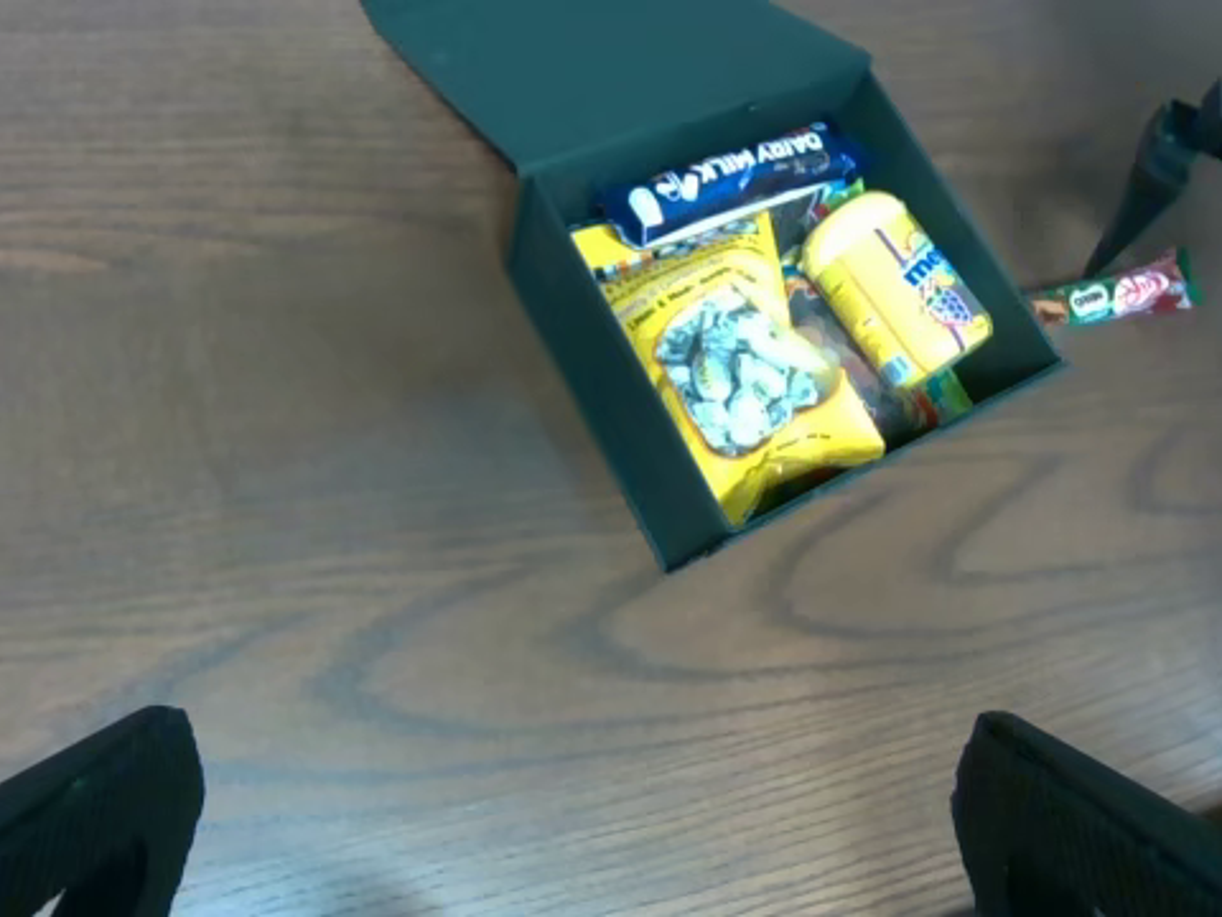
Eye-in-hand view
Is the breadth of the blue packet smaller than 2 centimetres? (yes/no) No
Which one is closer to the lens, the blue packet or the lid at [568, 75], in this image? Pretty sure it's the blue packet.
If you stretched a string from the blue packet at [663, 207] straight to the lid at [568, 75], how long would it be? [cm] 12.2 centimetres
